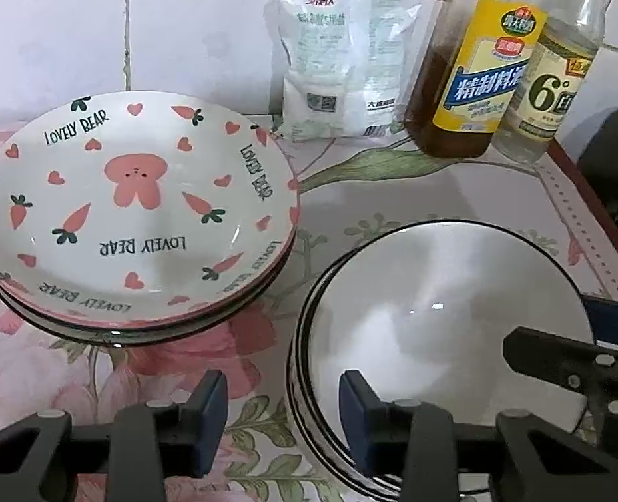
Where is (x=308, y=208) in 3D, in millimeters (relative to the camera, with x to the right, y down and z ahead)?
(-1, -31, 362)

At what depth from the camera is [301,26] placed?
0.341 meters

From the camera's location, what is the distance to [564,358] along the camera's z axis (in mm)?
161

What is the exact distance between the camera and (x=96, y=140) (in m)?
0.329

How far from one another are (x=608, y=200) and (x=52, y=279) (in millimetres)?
565

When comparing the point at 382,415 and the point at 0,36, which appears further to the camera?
the point at 0,36

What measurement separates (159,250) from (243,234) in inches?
2.06

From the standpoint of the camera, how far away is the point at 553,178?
0.466m

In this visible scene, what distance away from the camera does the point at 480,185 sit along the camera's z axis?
0.428 metres

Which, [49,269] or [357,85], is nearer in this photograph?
[49,269]

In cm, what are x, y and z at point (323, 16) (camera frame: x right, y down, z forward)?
(1.3, -17.4, 34.2)

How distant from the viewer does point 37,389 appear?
234 mm

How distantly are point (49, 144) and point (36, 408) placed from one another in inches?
7.15

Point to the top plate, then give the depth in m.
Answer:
(134, 208), 0.301 m

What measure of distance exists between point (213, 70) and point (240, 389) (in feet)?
0.873

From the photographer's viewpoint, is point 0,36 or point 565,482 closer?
point 565,482

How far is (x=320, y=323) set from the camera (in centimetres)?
20.4

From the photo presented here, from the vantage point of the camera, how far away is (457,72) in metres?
0.380
